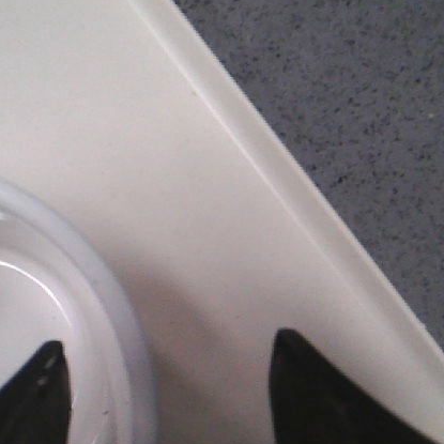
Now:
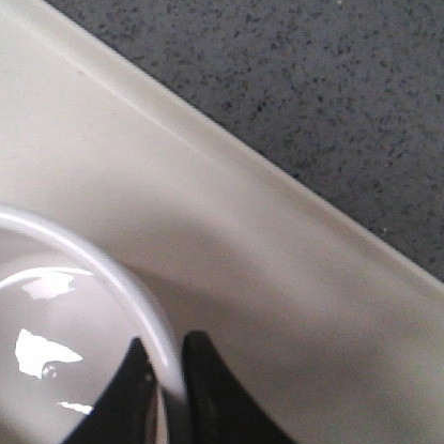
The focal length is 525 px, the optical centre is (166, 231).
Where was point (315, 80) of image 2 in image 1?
[394, 173]
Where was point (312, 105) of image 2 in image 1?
[387, 194]
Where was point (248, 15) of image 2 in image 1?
[351, 98]
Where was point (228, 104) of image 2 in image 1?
[313, 166]
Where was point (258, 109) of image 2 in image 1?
[339, 180]
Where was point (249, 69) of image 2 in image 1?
[340, 143]
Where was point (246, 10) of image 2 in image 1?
[350, 93]
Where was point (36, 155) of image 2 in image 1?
[130, 150]
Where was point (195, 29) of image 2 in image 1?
[302, 93]
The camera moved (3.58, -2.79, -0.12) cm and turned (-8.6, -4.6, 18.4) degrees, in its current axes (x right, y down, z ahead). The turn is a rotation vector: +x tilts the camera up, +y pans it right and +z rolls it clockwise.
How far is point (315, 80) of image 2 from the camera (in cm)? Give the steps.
Same point in image 1: (394, 173)
Lens distortion: small
Without the rotation = (394, 173) rotated by (8.6, 4.6, -18.4) degrees = (410, 6)
Parallax in x = 410 - 315 = 95 px
Pixels from centre = 410 - 166 = 244 px
Depth = (focal length * move right - pixels from centre * move ahead) / parallax = (525 * 3.58 - 244 * (-0.12)) / 95 = (1879.5 - (-29.28)) / 95 = 1908.78 / 95 = 20.1 cm
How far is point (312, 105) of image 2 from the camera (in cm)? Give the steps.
Same point in image 1: (387, 194)
Lens distortion: small
Without the rotation = (387, 194) rotated by (8.6, 4.6, -18.4) degrees = (408, 31)
Parallax in x = 408 - 312 = 96 px
Pixels from centre = 408 - 166 = 242 px
Depth = (focal length * move right - pixels from centre * move ahead) / parallax = (525 * 3.58 - 242 * (-0.12)) / 96 = (1879.5 - (-29.04)) / 96 = 1908.54 / 96 = 19.9 cm
